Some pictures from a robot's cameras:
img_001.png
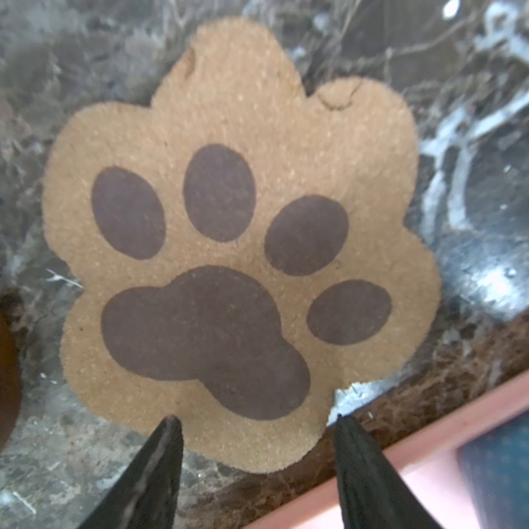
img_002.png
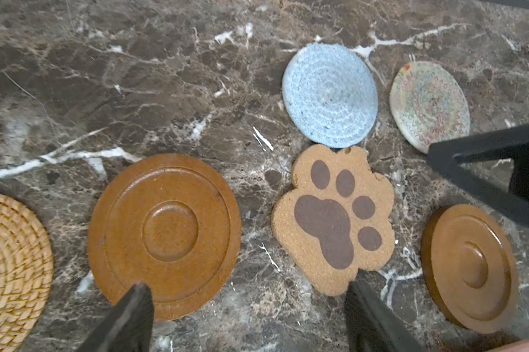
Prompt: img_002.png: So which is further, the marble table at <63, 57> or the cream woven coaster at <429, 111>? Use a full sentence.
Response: Of the marble table at <63, 57> and the cream woven coaster at <429, 111>, the one farther from the camera is the cream woven coaster.

